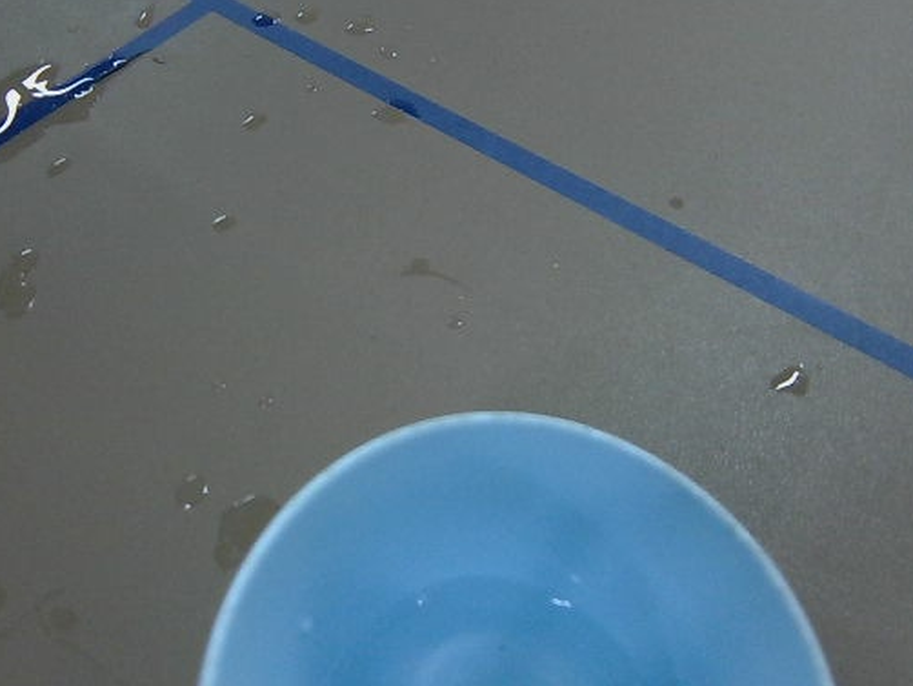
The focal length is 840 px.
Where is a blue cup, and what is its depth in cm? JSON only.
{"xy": [481, 563], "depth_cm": 17.7}
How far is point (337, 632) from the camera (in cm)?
15.6
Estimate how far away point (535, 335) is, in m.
0.232
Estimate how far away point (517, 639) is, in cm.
17.5
